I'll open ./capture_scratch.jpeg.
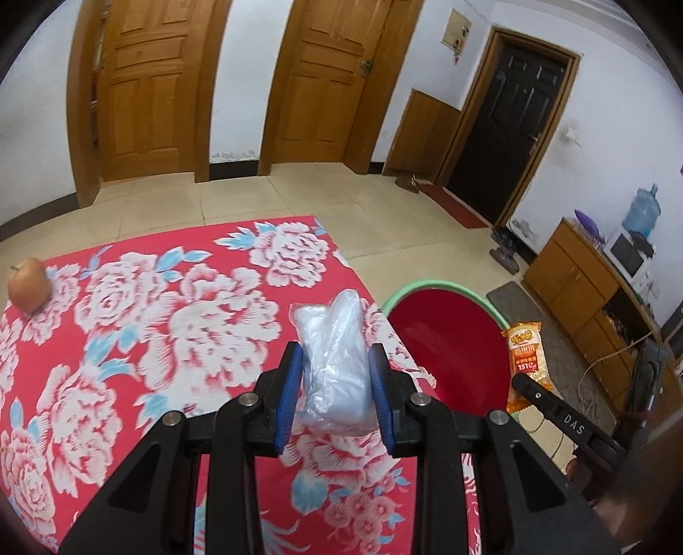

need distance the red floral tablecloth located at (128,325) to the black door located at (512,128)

approximately 2.88 metres

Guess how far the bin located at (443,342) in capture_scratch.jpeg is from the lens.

approximately 0.45 metres

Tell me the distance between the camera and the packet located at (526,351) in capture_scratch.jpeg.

approximately 0.21 metres

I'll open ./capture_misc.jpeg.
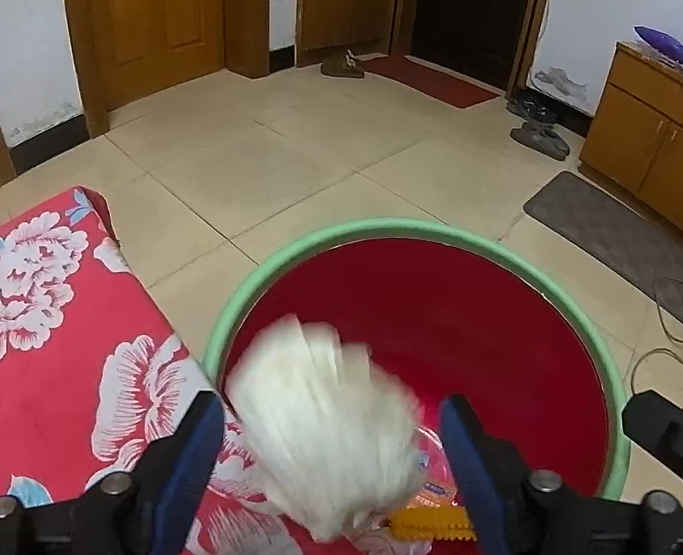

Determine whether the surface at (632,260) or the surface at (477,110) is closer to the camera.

the surface at (632,260)

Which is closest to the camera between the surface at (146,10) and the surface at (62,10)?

the surface at (62,10)

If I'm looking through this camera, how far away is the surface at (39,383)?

approximately 0.17 metres

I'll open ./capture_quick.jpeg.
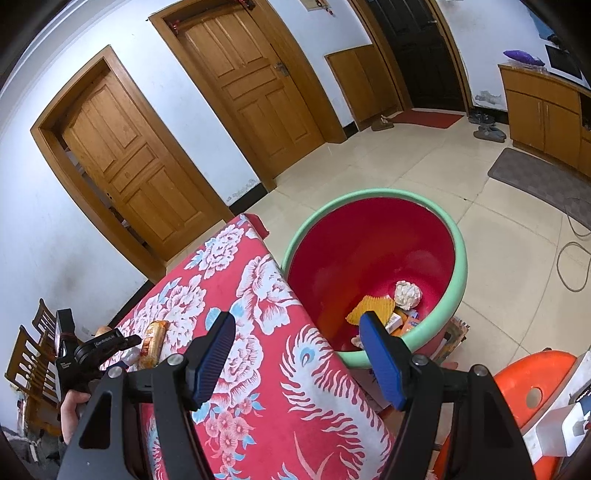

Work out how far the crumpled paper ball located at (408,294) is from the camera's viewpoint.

approximately 0.38 metres

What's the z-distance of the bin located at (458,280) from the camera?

approximately 0.17 metres

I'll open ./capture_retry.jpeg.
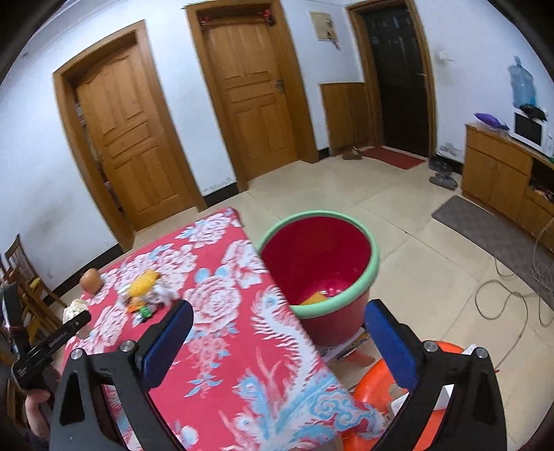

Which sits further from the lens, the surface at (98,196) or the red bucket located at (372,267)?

the surface at (98,196)

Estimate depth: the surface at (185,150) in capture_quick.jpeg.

approximately 1.45 metres

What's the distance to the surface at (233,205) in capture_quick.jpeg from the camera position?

approximately 1.85 metres

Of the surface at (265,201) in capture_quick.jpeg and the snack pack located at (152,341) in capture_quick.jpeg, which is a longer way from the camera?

the surface at (265,201) in capture_quick.jpeg

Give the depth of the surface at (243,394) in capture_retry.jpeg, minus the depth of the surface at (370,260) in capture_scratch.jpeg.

-1.11 metres

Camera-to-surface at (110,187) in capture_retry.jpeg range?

approximately 1.71 metres

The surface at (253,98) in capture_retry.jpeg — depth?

approximately 1.83 metres

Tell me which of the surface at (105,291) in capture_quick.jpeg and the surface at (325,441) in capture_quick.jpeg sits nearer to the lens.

the surface at (325,441) in capture_quick.jpeg

